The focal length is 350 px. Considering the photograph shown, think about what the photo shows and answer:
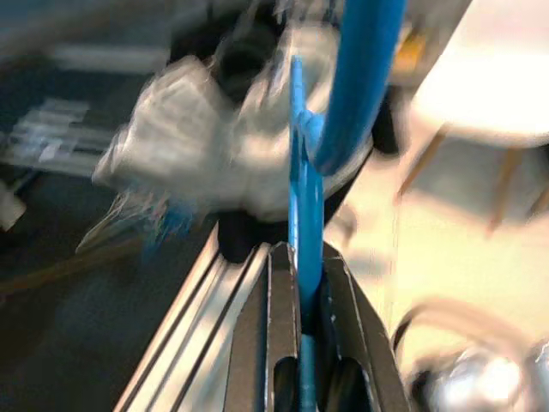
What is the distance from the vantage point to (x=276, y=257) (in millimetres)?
84

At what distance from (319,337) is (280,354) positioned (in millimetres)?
16

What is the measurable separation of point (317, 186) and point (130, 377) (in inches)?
40.22

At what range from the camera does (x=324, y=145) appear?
0.219 feet

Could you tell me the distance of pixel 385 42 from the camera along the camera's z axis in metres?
0.066

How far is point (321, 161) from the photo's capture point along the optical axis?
68 millimetres

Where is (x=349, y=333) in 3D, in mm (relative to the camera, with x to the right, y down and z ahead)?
(14, 25, 69)

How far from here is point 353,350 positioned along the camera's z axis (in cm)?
6.6

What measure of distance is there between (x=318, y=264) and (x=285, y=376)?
0.027 m

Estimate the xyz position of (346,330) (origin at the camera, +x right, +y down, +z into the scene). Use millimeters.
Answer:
(14, 25, 70)

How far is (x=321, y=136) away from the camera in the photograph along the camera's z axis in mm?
68

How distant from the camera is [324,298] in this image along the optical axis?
0.256 ft

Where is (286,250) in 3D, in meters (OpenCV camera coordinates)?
(0.002, 0.011, 0.085)

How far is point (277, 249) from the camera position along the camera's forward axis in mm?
86

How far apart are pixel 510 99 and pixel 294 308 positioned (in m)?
1.080

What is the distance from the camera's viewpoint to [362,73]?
0.214 feet

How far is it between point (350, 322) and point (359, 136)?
0.037m
